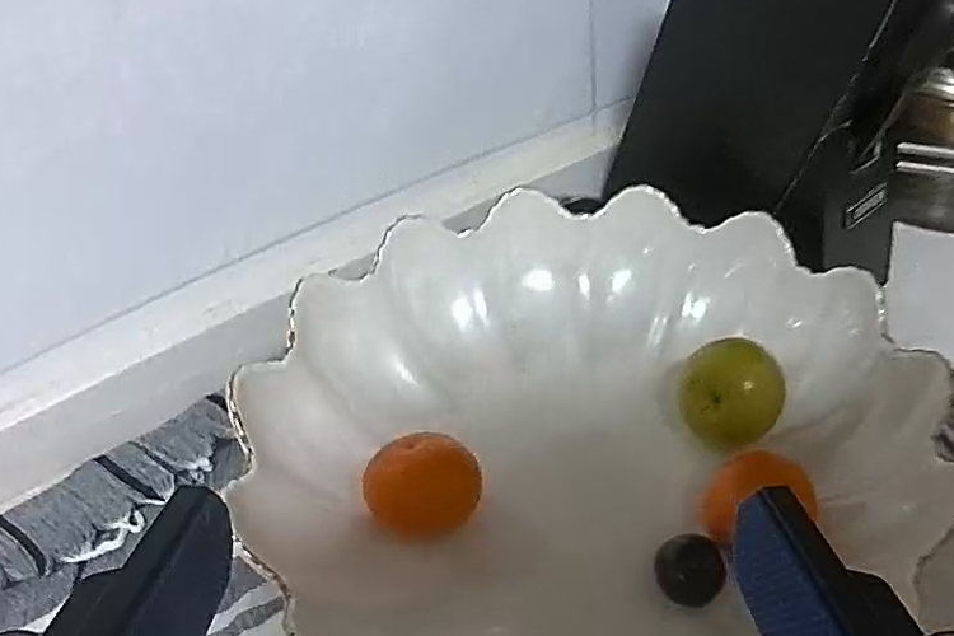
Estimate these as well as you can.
Input: Which half of the picture (right or left) would you mask so that the black knife block near x=770, y=69 disappears?
Output: right
Input: Scanning this photo from bottom to top, which of the dark berry or the black knife block near x=770, y=69 do you reach last?
Output: the black knife block
Input: Would lifting the black knife block near x=770, y=69 straight up in the picture leave it on the left side of the image?
Output: no
Input: To push the green fruit near x=734, y=391 aside, should the gripper travel along the right or left part of the frame?
Output: right
